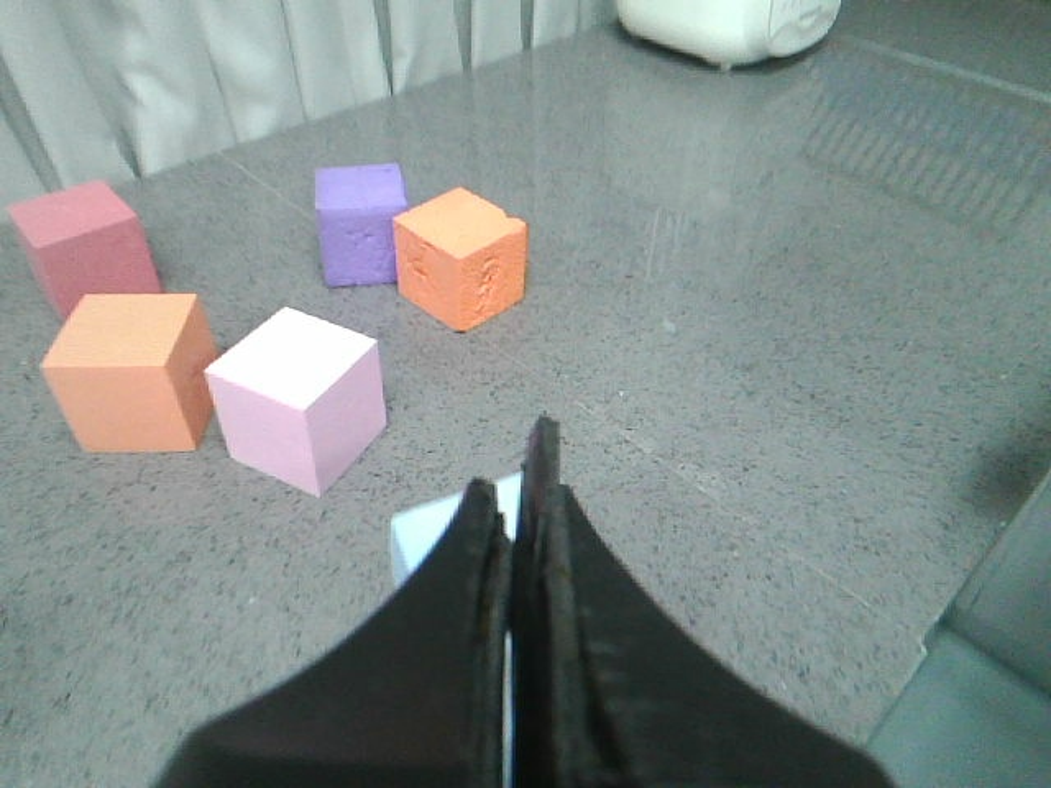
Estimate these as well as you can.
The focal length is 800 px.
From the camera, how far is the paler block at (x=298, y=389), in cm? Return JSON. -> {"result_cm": 38}
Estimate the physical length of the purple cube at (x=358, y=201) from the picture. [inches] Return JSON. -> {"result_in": 3}
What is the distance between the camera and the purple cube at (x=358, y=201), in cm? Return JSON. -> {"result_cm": 52}
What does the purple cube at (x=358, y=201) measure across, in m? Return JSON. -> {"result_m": 0.05}
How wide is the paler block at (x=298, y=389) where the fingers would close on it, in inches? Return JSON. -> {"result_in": 4}
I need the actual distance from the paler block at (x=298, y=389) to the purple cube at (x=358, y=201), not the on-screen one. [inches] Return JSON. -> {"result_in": 7}
